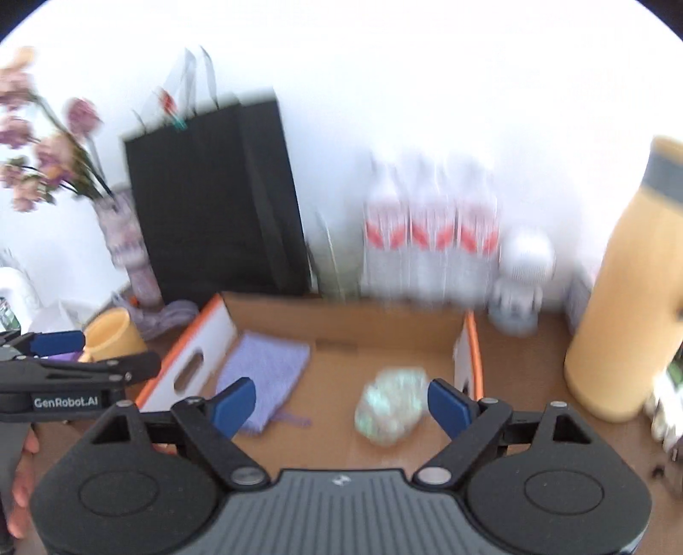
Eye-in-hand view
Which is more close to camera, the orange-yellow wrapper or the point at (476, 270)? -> not in this picture
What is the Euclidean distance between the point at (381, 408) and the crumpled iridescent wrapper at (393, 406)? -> 1 centimeter
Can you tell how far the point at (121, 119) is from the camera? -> 43 centimeters
